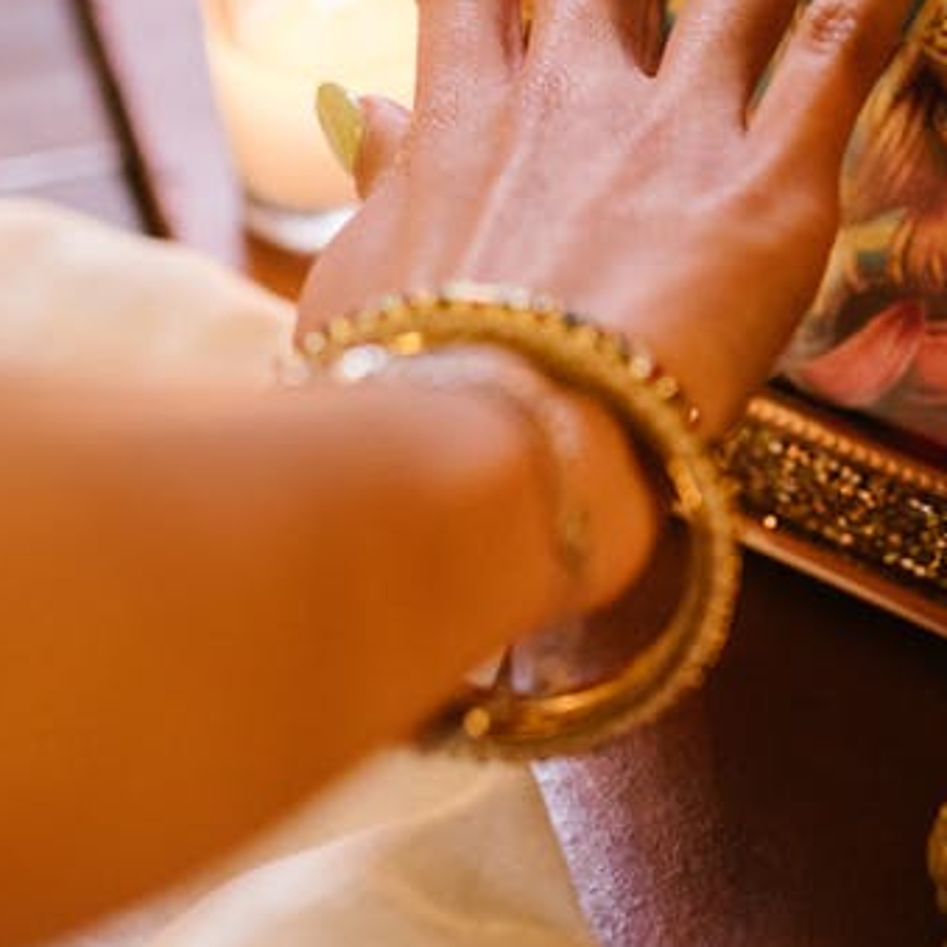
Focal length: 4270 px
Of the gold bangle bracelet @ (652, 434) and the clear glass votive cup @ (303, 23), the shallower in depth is the gold bangle bracelet.
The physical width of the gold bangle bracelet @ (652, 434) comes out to 7.4 cm.
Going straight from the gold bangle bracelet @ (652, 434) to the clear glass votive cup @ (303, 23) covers 27.6 cm.
